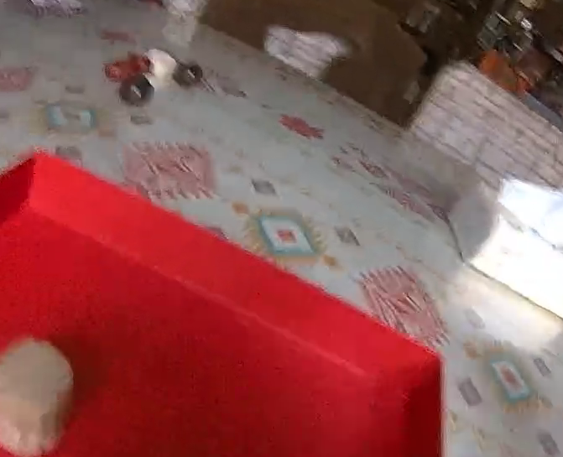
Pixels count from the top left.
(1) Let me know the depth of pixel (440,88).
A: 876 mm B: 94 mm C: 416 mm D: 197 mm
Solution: A
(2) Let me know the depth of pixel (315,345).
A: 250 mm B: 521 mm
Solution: A
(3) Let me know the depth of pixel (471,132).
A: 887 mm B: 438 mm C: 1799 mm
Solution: A
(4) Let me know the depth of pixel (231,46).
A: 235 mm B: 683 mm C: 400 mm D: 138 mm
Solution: B
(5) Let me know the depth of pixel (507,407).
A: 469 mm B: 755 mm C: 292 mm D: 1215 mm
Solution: C
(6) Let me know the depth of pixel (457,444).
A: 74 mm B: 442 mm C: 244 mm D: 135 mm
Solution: C
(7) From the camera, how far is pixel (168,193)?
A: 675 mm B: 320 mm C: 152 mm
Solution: B
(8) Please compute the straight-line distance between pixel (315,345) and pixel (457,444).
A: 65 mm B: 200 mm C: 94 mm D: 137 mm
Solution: C
